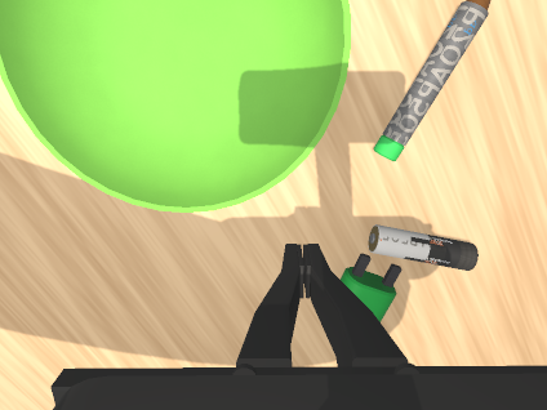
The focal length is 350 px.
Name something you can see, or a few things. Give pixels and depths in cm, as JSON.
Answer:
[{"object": "marker", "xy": [436, 70], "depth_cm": 18.5}, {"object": "battery", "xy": [422, 248], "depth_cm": 21.9}, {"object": "plug", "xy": [372, 285], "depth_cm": 22.7}, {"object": "bowl", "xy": [172, 63], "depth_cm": 19.4}]

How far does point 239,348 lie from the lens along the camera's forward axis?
0.885 ft

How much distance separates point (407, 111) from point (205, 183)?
118mm

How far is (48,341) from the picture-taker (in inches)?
10.55

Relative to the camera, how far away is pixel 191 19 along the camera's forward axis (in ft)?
0.611

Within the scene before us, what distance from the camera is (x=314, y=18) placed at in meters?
0.170

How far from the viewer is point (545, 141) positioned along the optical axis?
0.697ft

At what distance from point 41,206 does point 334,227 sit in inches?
7.47

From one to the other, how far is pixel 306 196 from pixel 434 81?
0.097m

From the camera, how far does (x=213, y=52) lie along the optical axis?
192mm

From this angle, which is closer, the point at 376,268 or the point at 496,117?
the point at 496,117

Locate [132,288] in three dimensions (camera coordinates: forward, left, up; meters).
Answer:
(0.251, 0.099, -0.058)

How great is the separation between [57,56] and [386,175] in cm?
19.3

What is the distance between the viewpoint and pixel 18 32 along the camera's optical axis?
164mm

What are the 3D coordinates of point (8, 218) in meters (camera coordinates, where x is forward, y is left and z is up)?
(0.232, 0.172, -0.009)

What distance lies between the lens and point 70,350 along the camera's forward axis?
271 mm
